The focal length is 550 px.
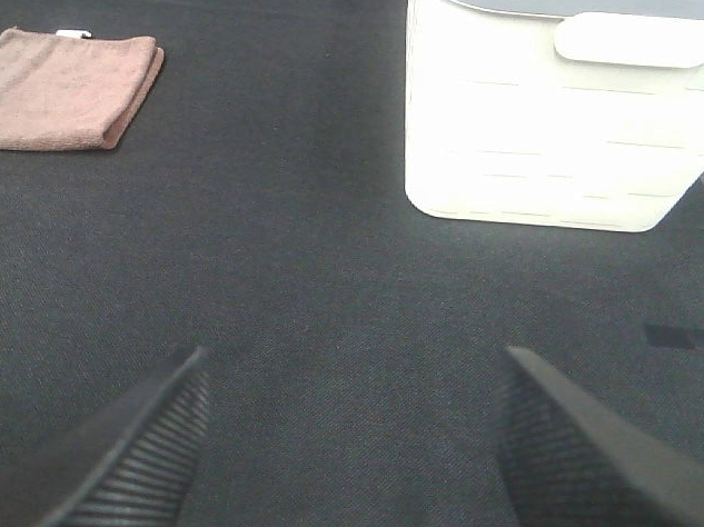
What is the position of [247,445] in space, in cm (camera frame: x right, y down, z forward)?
(-6.4, 11.1, 34.7)

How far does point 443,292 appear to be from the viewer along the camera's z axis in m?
0.419

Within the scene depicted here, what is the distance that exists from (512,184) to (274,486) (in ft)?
0.880

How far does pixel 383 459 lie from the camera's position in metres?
0.346

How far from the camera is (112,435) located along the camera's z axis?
82 millimetres

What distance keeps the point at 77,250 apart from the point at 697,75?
1.437 ft

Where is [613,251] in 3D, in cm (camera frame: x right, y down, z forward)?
(21.0, -1.0, 45.0)

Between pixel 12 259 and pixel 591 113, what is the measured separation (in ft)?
1.389

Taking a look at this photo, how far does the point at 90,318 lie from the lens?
394 millimetres

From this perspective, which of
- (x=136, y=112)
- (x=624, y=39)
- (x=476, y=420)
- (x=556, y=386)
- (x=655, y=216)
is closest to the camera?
(x=556, y=386)

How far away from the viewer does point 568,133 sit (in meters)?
0.374

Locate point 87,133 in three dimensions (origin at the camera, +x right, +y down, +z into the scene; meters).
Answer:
(-0.229, -0.112, 0.483)

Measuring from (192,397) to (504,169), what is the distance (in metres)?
0.345

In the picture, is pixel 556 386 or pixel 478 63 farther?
pixel 478 63

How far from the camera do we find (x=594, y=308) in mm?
417

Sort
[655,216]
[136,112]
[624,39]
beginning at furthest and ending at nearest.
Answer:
[136,112]
[655,216]
[624,39]

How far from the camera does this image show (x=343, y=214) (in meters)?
0.462

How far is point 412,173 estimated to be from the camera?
45.1cm

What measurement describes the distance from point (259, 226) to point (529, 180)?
213 mm

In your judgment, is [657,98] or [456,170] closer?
[657,98]

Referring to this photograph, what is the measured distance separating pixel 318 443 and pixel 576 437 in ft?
0.929

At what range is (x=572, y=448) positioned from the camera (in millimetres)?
87

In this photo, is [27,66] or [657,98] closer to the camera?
[657,98]
